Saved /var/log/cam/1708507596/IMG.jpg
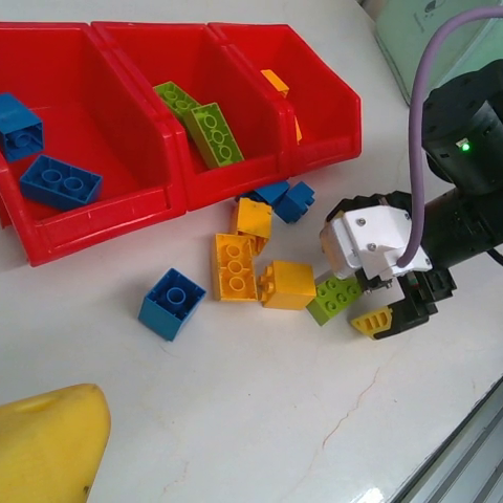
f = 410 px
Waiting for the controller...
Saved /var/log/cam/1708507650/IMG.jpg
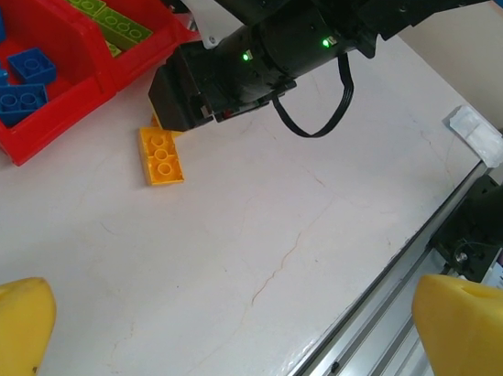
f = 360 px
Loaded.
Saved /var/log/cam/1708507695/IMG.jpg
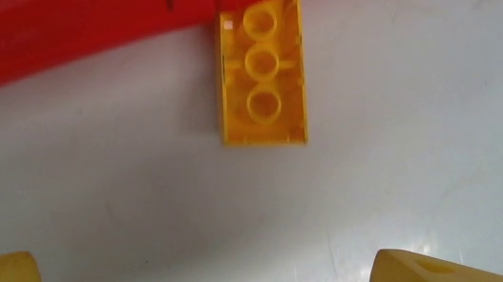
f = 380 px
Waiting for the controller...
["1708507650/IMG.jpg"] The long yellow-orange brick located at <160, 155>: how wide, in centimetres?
roughly 3.3 centimetres

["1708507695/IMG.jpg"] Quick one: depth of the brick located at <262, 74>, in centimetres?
roughly 14.3 centimetres

